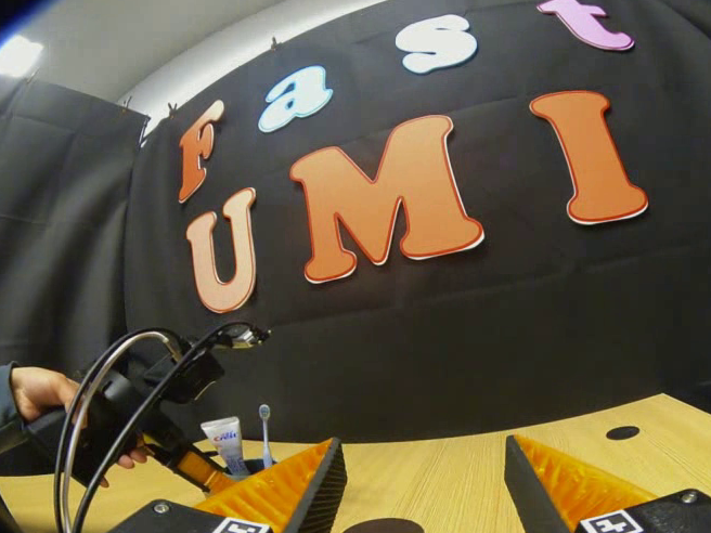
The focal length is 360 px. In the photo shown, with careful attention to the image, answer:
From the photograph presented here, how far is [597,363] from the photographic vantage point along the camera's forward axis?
439 mm

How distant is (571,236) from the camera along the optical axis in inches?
18.63

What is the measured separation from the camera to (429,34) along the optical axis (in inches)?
25.70

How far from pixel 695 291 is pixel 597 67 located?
0.518 metres

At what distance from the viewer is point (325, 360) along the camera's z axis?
69.0 cm

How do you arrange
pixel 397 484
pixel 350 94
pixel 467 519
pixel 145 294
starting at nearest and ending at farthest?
pixel 467 519 < pixel 397 484 < pixel 350 94 < pixel 145 294

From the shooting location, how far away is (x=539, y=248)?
500mm

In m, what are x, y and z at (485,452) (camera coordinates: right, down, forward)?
(0.189, 0.325, 0.437)

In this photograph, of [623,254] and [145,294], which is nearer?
[623,254]

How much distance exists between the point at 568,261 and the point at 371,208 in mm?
372

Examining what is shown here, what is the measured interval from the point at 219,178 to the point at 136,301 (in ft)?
1.755

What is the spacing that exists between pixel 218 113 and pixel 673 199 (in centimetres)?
124.7

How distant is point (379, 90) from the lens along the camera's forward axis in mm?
691

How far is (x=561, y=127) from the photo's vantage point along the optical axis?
19.10 inches

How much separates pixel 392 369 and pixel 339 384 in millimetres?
127

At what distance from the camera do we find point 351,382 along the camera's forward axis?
65.6cm

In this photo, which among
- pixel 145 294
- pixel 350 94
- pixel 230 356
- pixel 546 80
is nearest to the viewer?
pixel 546 80

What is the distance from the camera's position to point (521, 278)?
0.513 meters

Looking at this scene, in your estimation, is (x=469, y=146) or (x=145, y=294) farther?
(x=145, y=294)

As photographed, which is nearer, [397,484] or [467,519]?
[467,519]

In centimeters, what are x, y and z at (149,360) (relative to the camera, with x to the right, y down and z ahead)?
(-67.6, 31.2, 93.1)

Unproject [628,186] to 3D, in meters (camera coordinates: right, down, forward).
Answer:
(0.430, -0.162, 0.423)

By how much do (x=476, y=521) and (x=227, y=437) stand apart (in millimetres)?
294
